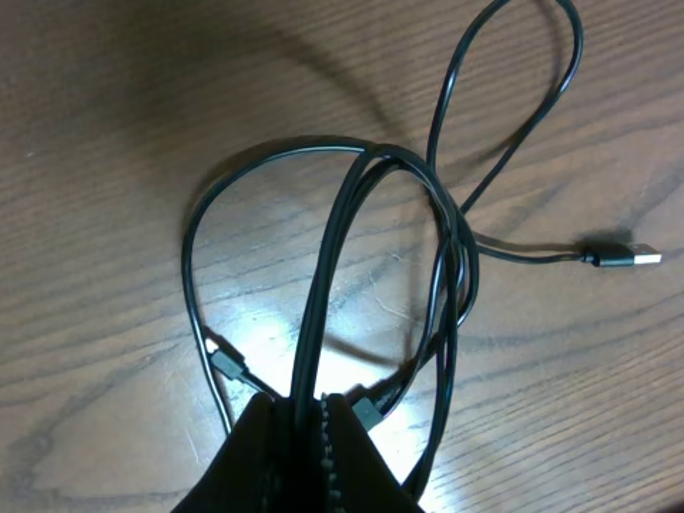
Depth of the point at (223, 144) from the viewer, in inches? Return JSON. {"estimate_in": 7.6}
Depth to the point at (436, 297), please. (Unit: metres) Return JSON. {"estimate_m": 0.223}
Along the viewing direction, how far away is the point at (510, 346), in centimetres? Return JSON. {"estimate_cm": 23.8}
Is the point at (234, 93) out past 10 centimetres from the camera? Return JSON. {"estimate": true}
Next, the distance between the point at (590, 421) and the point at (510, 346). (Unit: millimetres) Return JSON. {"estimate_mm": 66}
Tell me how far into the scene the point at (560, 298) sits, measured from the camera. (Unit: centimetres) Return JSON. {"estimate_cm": 23.9}
